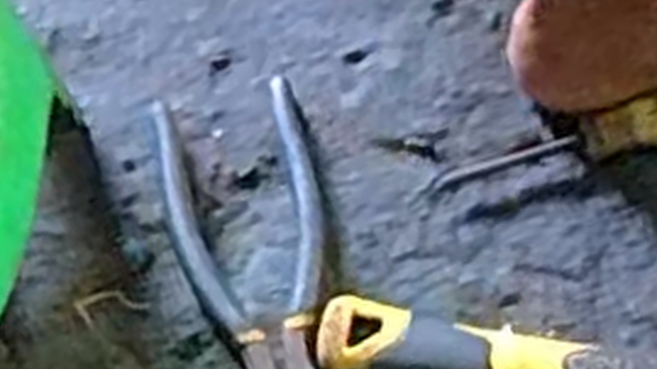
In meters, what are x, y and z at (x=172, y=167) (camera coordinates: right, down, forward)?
(-0.069, -0.007, 0.620)

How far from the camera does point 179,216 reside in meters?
0.61

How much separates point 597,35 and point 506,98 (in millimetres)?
65

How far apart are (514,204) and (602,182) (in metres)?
0.04

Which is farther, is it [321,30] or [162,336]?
[321,30]

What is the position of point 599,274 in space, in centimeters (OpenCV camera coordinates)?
(12.0, 4.0, 60.4)

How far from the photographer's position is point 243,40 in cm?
66.5

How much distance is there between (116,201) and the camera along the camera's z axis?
2.068 ft

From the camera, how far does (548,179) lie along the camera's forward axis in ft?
2.05

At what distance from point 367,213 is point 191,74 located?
0.364 ft

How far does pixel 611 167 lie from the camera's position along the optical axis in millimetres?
623

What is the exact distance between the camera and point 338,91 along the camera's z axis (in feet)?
2.13

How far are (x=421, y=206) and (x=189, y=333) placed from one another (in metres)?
0.12

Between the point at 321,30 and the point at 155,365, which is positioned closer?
the point at 155,365

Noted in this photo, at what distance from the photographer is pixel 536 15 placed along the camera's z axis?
0.59m

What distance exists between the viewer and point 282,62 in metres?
0.66

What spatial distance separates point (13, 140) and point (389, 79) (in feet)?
0.68

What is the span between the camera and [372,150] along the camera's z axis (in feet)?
2.08

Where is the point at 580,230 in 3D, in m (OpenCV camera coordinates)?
(0.113, 0.021, 0.613)

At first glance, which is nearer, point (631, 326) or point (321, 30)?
point (631, 326)

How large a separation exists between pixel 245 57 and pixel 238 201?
0.07 meters
